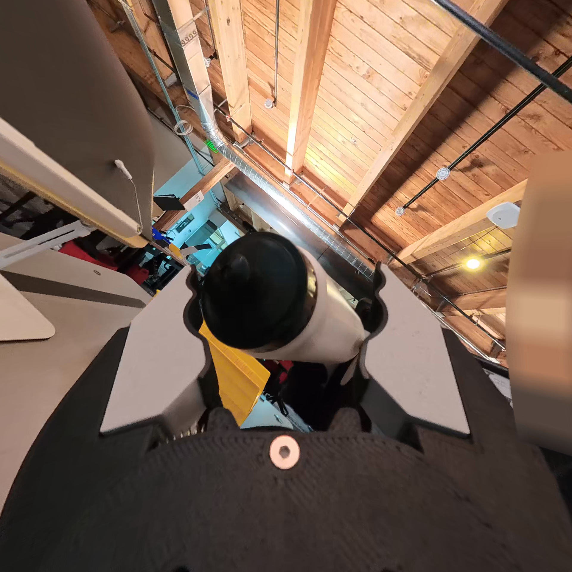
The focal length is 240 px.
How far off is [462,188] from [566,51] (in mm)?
1231

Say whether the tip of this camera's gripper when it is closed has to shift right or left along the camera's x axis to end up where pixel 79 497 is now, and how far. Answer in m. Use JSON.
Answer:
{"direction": "left", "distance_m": 0.040}

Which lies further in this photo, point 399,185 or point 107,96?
point 399,185

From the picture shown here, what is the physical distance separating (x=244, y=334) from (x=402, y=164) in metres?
3.569

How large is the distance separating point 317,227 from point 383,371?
431.6cm

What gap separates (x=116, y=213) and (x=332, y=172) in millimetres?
4246

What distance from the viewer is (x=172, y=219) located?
4411mm

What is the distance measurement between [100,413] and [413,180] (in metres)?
3.684

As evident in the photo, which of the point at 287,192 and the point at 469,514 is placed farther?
the point at 287,192

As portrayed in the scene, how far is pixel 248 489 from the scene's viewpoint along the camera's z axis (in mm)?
44

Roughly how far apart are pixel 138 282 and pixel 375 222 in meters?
3.888

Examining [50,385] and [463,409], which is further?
[50,385]

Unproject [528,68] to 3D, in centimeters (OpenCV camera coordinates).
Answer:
(133.0, -119.3, 131.9)

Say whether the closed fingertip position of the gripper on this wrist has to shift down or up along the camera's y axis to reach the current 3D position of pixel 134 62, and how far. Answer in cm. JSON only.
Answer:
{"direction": "up", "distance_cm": 452.3}

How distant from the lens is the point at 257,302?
10.9cm

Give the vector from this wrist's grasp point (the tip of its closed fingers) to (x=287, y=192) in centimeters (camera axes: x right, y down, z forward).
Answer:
(2.4, -166.1, 416.9)

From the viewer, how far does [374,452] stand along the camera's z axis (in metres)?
0.049

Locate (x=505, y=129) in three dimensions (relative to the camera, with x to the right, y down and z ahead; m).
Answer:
(1.884, -1.344, 2.061)

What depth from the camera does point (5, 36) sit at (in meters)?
0.192

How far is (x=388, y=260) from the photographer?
4509mm

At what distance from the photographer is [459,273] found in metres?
3.760

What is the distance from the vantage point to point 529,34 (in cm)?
160.7

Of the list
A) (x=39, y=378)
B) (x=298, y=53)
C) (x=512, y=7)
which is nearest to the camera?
(x=39, y=378)

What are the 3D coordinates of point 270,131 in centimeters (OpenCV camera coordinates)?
(-28.5, -275.4, 428.7)

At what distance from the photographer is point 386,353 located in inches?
2.96

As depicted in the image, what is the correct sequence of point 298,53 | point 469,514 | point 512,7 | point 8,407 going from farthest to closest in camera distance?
point 298,53, point 512,7, point 8,407, point 469,514

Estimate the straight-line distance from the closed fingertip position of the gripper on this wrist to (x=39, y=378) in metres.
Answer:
0.297
